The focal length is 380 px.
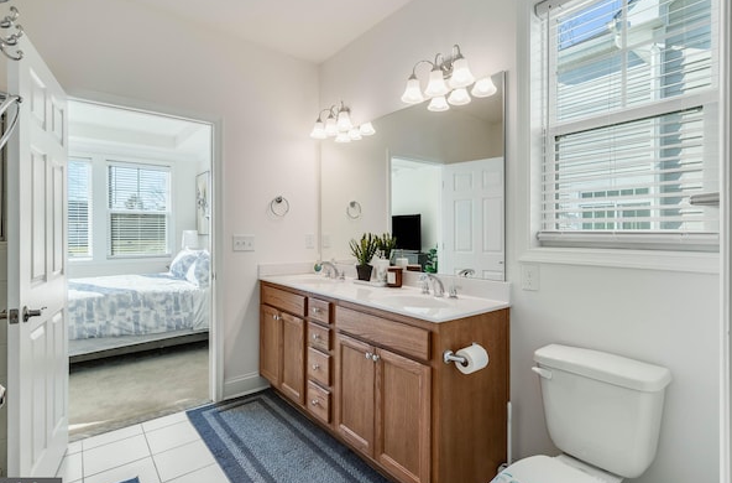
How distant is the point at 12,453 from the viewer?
1.44 meters

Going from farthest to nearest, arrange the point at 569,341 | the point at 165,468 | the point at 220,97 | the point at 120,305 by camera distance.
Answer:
the point at 120,305, the point at 220,97, the point at 165,468, the point at 569,341

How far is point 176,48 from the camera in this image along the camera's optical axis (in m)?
2.57

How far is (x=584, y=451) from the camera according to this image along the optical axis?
140 centimetres

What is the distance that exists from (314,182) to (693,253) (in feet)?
8.23

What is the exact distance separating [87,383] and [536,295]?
11.1 feet

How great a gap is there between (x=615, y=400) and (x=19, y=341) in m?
2.18

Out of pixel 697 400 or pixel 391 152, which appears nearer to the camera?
pixel 697 400

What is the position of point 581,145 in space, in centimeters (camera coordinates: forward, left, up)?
(169, -96, 43)

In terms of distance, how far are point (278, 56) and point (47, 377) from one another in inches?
99.4

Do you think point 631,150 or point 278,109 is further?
point 278,109

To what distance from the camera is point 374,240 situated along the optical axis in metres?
2.64

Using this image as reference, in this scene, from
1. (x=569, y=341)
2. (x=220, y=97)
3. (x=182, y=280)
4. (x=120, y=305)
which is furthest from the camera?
(x=182, y=280)

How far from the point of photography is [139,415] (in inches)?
100

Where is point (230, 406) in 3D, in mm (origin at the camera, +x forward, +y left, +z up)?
(2654, 932, -1138)

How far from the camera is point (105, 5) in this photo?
7.62 ft

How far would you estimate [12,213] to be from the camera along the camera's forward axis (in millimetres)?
1450

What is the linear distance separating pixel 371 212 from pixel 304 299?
79cm

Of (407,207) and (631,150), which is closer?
(631,150)

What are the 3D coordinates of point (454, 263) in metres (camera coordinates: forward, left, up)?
(2.13, -0.50, -0.12)

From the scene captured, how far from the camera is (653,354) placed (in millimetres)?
1416

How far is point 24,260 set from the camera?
1484 mm

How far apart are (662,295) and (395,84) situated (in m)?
1.91
